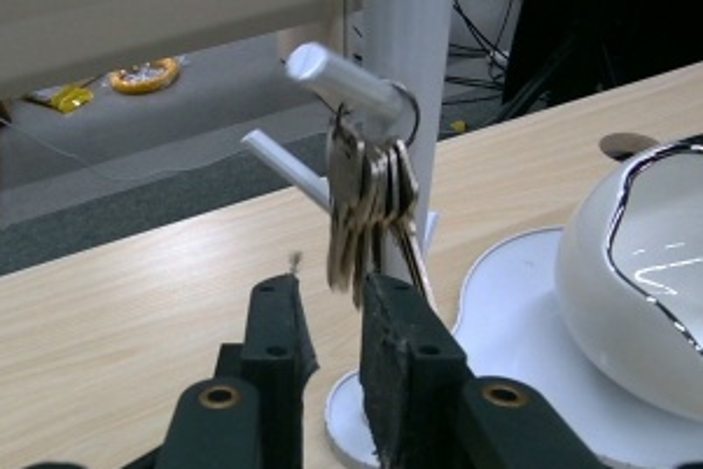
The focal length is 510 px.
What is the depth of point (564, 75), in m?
1.316
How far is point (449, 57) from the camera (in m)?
2.011
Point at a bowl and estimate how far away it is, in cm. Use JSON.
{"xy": [669, 264], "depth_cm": 26.8}
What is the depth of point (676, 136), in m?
0.429
